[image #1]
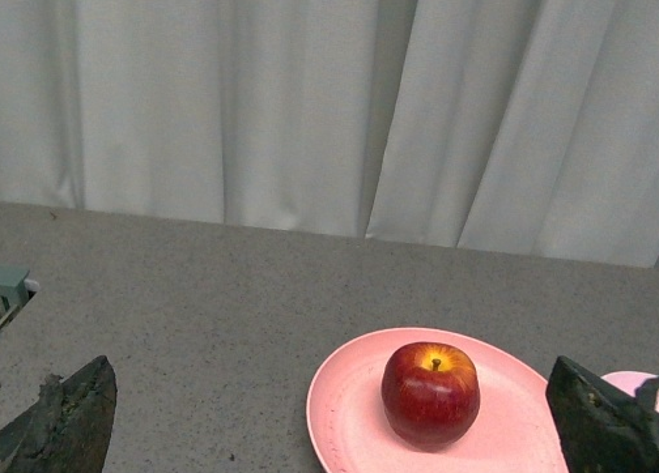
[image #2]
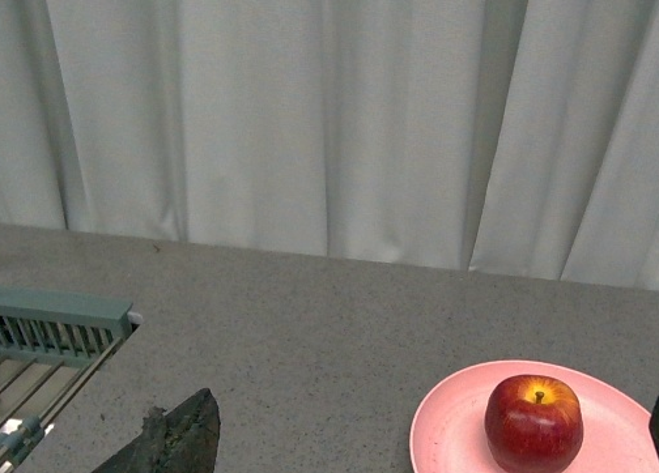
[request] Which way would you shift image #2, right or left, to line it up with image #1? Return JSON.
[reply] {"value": "left"}
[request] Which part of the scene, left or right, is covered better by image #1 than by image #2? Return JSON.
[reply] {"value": "right"}
